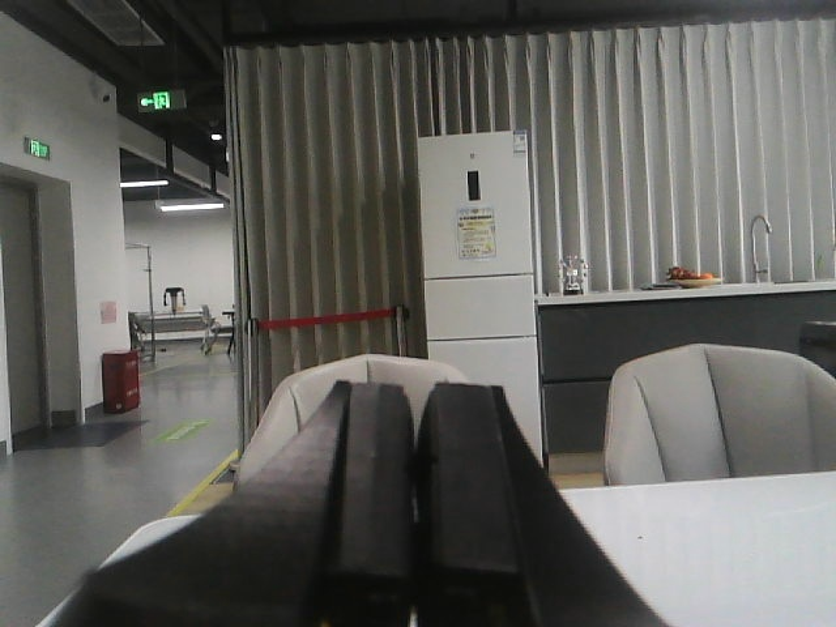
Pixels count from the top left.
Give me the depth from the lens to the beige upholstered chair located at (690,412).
About 1.121 m.
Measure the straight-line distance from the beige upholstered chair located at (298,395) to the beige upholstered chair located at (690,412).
The distance is about 0.695 m.
